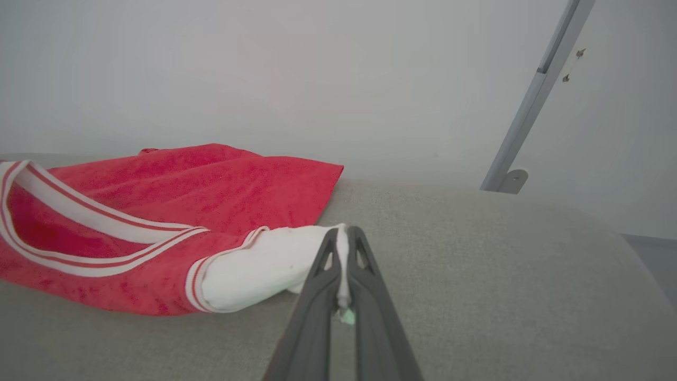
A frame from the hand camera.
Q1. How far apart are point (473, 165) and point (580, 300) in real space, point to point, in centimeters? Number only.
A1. 28.9

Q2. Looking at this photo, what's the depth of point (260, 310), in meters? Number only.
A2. 0.233

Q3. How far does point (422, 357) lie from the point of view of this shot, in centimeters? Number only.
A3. 20.4

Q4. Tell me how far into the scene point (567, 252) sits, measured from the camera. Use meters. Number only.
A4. 0.285

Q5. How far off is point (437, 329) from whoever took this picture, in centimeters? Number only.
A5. 22.0

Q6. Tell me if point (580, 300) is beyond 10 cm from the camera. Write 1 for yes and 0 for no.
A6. 1

